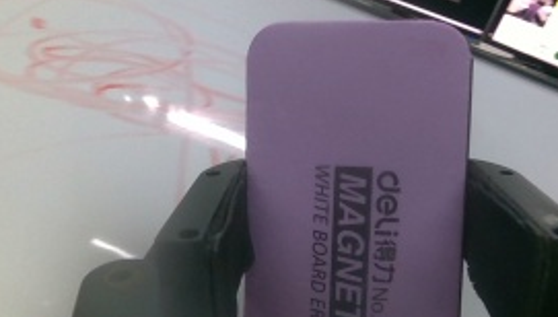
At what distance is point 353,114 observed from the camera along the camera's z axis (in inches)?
3.57

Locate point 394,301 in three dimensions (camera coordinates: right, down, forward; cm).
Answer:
(2.4, 3.0, 9.0)

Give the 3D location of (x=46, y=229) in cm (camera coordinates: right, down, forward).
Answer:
(-7.8, 2.4, 15.5)

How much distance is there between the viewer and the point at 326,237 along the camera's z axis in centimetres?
9.2

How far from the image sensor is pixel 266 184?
3.72 inches

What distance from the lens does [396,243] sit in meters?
0.09

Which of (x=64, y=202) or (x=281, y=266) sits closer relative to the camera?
(x=281, y=266)

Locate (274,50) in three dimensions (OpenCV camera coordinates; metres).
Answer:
(-0.001, -0.022, 0.094)

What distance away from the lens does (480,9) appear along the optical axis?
1431mm

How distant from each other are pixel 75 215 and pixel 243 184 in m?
0.09

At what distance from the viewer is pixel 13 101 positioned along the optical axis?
0.565 ft

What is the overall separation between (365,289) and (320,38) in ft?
0.17

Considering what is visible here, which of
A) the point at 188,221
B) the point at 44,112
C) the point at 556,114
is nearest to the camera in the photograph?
the point at 188,221

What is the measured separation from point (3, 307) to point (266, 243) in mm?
106

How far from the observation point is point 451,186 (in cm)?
8.8

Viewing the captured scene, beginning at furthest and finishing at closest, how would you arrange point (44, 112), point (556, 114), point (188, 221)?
point (44, 112) → point (556, 114) → point (188, 221)

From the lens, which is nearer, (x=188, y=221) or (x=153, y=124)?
(x=188, y=221)

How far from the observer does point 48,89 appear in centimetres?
17.2

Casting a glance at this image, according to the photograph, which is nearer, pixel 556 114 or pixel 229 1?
pixel 556 114

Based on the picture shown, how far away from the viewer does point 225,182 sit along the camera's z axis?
9.1 cm

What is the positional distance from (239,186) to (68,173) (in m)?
0.10

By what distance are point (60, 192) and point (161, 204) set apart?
0.119 ft

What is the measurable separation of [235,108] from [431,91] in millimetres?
86
